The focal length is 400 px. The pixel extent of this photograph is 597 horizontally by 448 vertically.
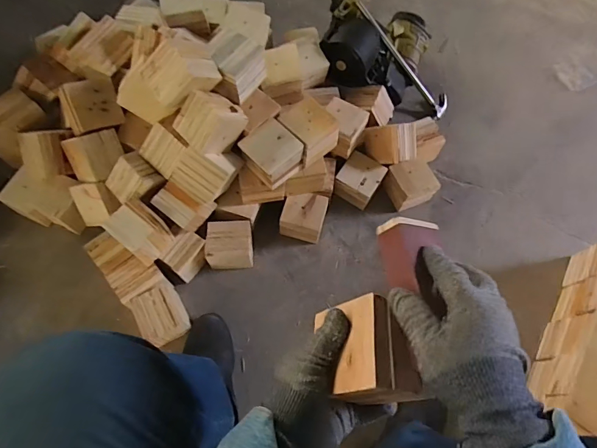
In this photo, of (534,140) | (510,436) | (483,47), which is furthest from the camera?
(483,47)

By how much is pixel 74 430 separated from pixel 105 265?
594 mm

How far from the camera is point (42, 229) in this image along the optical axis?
3.436ft

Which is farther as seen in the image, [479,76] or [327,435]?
[479,76]

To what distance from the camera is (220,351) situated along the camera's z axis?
84.4 centimetres

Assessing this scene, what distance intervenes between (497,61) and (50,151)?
50.55 inches

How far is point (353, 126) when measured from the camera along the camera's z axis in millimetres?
926

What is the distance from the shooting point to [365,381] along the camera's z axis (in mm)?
361

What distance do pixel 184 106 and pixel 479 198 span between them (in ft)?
2.434

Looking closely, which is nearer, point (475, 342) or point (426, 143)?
point (475, 342)

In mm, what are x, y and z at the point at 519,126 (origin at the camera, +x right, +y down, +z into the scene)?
(630, -276, 1147)

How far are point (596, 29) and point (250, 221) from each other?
1304mm

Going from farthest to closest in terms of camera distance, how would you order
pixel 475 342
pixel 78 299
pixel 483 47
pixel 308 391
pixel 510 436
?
pixel 483 47
pixel 78 299
pixel 308 391
pixel 475 342
pixel 510 436

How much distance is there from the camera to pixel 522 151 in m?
1.112

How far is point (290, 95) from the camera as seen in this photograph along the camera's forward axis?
90.3cm

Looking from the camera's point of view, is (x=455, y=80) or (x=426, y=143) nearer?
(x=426, y=143)

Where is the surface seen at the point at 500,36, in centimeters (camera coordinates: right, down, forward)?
(65.4, -60.9, 130.6)

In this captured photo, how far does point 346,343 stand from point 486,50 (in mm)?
1231

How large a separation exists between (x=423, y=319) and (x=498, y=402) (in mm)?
80

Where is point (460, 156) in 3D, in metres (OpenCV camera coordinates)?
(0.442, -0.183, 1.098)

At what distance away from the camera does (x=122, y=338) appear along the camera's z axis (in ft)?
1.459

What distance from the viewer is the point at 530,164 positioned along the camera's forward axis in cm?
109.5

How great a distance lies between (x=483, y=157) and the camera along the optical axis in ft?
3.610
